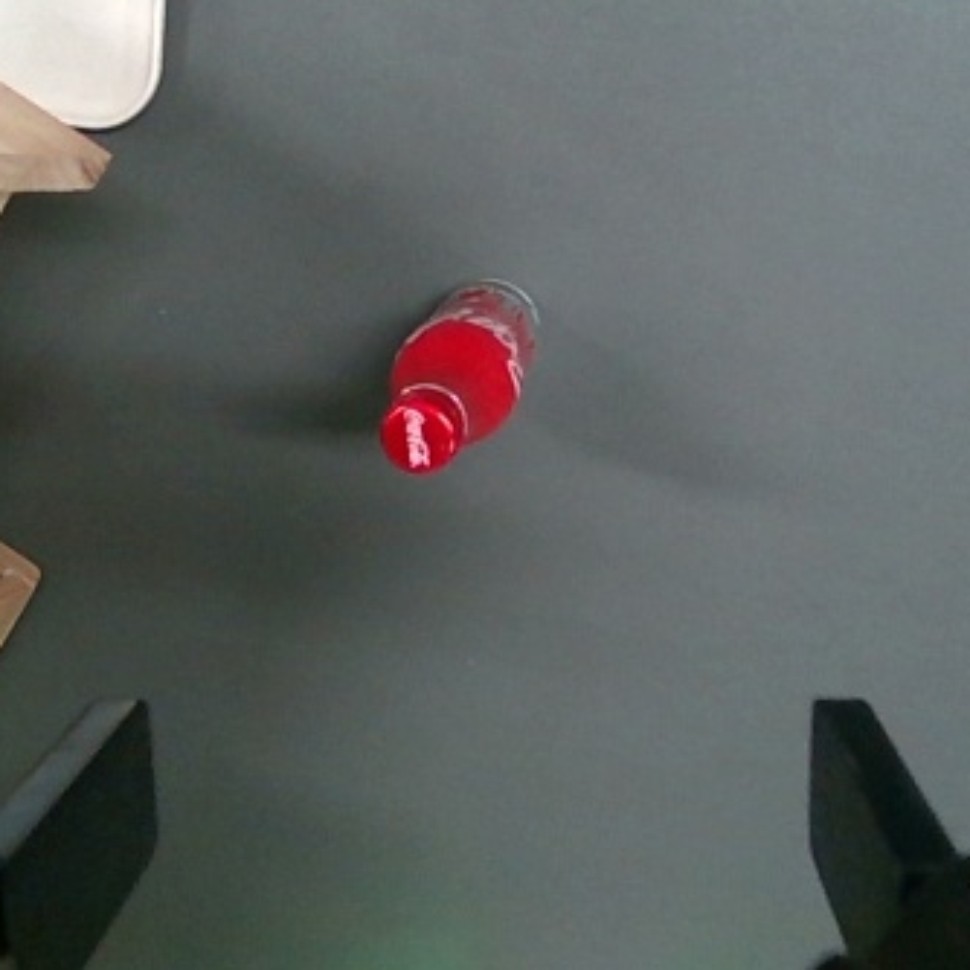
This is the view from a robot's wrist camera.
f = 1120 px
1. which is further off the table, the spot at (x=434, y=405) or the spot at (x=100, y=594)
the spot at (x=434, y=405)
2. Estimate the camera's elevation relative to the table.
55.8 cm
